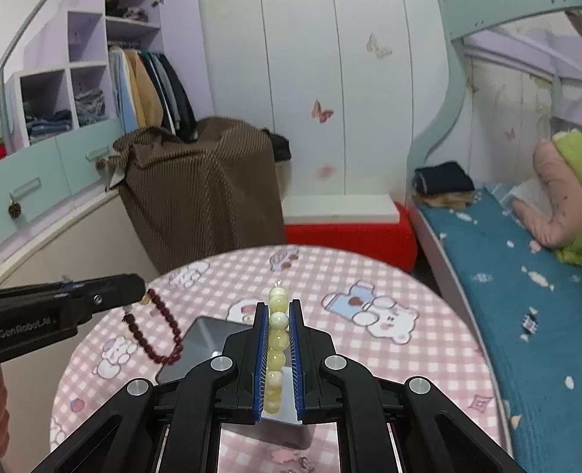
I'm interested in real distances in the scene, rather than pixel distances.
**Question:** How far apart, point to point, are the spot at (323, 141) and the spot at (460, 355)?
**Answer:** 55.8 inches

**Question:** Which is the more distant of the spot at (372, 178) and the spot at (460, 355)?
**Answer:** the spot at (372, 178)

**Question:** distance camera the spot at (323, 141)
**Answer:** 58.8 inches

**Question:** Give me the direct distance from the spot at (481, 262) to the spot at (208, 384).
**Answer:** 42.6 inches

